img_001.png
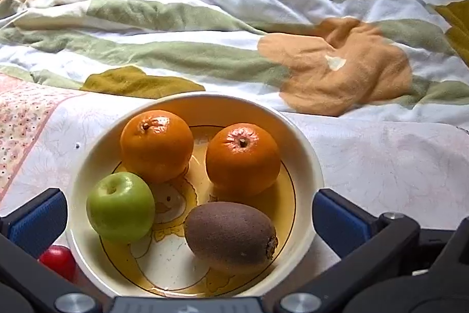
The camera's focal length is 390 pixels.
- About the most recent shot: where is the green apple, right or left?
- Left.
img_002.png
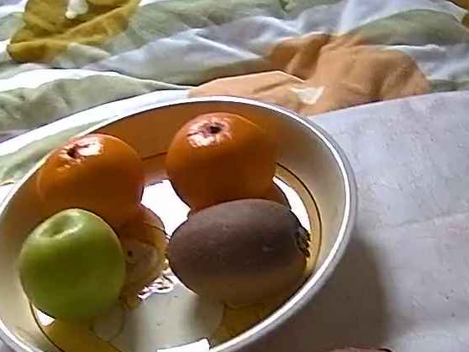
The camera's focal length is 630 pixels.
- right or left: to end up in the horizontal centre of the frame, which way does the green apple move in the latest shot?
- Right.
